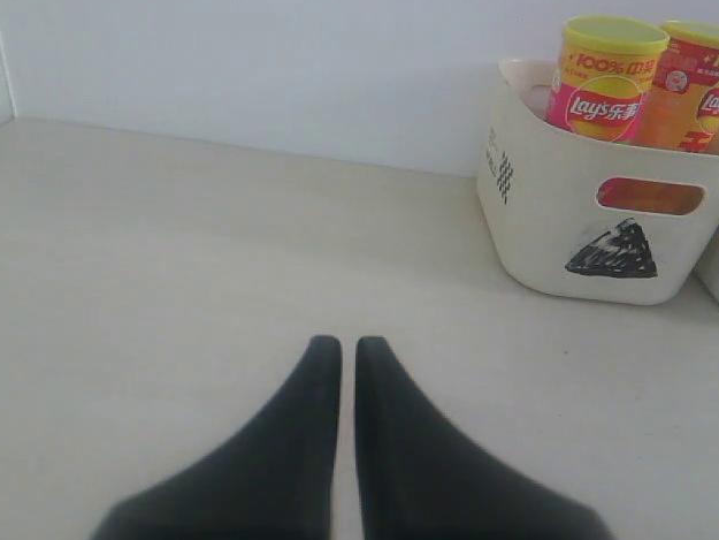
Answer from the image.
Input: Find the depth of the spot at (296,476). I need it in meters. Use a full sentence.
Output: The distance between the lens and the spot at (296,476) is 0.065 m.
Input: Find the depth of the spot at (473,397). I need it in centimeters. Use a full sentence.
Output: The estimated depth of the spot at (473,397) from the camera is 38.5 cm.
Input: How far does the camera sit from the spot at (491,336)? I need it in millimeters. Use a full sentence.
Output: The spot at (491,336) has a depth from the camera of 439 mm.
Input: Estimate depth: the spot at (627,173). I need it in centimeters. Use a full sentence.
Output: From where the picture was taken, the spot at (627,173) is about 40.6 cm away.
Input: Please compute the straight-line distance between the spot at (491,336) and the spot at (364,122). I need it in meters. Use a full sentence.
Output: The Euclidean distance from the spot at (491,336) to the spot at (364,122) measures 0.316 m.
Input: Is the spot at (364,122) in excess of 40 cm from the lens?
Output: Yes
